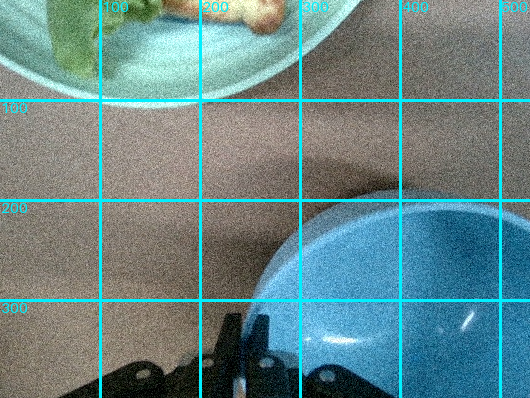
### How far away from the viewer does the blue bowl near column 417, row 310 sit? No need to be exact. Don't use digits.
Nineteen centimetres.

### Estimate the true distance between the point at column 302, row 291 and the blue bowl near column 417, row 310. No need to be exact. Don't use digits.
Six centimetres.

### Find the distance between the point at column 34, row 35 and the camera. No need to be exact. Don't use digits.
Fifteen centimetres.

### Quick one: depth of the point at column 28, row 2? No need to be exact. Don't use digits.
Fourteen centimetres.

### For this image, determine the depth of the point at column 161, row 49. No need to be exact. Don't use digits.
Fifteen centimetres.

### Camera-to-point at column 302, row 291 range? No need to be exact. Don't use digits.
Nineteen centimetres.

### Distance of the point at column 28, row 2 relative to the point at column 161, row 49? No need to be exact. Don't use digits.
Five centimetres.

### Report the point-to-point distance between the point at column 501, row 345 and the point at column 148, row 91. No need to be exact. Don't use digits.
Nineteen centimetres.

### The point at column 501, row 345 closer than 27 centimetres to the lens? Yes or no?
Yes.

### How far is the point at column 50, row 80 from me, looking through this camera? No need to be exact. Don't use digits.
Fourteen centimetres.

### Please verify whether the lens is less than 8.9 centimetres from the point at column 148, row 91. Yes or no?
No.

